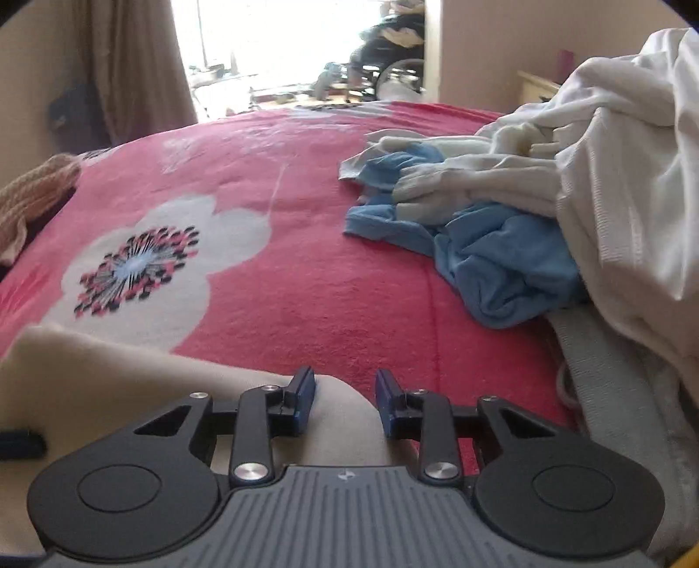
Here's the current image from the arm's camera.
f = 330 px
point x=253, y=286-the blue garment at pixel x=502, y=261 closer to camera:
the blue garment at pixel x=502, y=261
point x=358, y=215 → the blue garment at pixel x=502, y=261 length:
13.0 centimeters
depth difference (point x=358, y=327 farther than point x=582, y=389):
6.2 centimeters
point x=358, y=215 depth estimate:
27.3 centimeters
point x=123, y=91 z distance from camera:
107.7 centimeters
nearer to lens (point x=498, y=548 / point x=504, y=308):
point x=498, y=548
